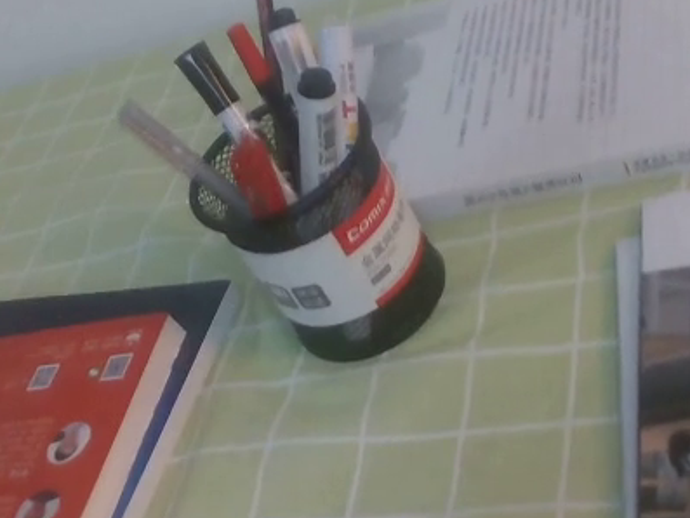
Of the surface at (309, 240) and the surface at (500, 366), the surface at (309, 240) is higher.
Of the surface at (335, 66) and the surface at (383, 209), the surface at (335, 66) is higher.
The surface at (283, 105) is 4.2 in above the table.
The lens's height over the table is 13.4 in.
